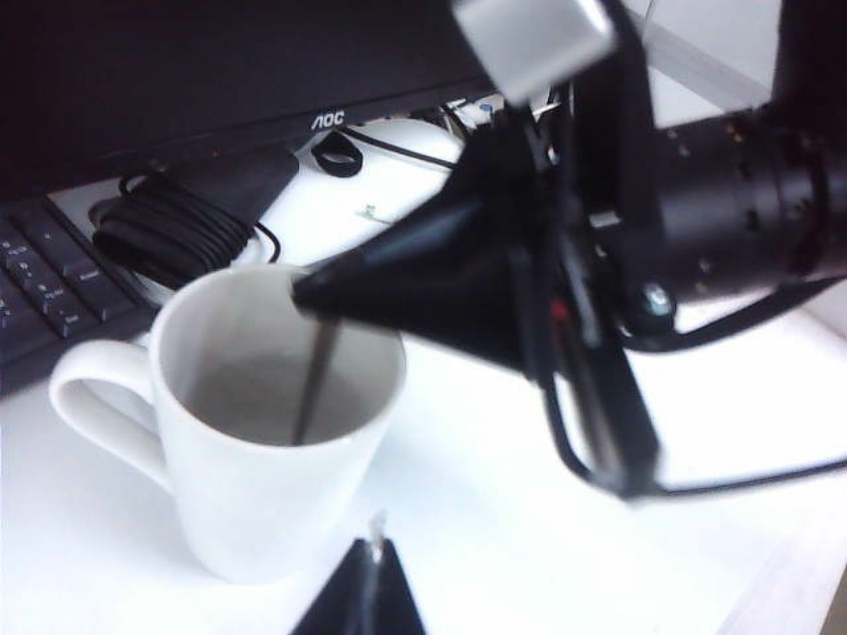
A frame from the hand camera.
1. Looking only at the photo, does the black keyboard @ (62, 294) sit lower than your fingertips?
no
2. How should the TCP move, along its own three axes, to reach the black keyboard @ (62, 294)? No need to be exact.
18 centimeters left / 6 centimeters down / 20 centimeters forward
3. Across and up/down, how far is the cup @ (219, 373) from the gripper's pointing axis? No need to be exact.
7 centimeters left / 5 centimeters down
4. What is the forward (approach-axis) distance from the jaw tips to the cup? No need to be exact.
13 centimeters
